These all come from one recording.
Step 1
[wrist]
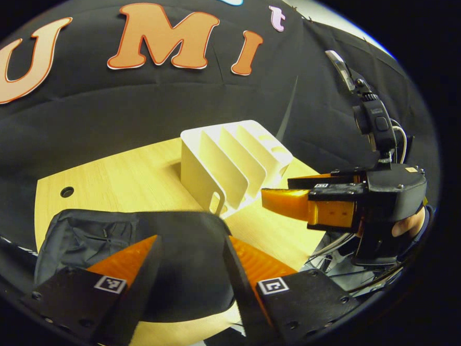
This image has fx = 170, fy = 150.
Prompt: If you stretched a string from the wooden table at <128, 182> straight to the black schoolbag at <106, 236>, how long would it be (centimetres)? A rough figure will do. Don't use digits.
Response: twenty-five centimetres

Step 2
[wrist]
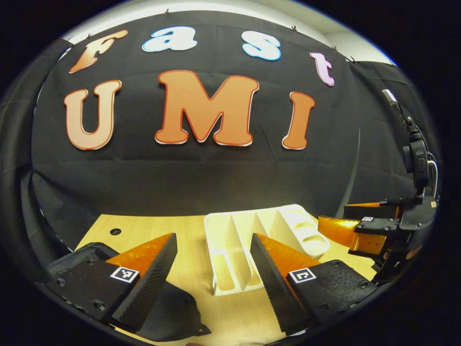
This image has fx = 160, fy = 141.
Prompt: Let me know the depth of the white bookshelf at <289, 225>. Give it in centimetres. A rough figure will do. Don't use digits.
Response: forty-two centimetres

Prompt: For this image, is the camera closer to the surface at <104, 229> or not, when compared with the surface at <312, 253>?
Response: no

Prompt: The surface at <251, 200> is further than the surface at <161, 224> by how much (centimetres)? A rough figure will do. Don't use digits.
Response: thirteen centimetres

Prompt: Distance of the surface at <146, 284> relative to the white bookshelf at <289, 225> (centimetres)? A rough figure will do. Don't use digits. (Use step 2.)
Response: forty-four centimetres

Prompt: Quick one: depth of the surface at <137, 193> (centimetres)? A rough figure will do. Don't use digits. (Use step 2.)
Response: fifty-five centimetres

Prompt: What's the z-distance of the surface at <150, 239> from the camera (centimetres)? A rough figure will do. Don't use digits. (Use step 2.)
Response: forty-eight centimetres

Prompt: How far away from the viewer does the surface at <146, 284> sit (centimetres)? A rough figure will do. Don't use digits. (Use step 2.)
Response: five centimetres

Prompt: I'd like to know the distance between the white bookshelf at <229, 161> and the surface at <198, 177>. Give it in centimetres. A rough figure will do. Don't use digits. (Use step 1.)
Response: ten centimetres

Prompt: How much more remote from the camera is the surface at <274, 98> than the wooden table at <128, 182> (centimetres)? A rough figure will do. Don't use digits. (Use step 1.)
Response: fifty-one centimetres

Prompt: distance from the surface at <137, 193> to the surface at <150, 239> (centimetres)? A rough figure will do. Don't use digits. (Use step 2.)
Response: twenty-two centimetres

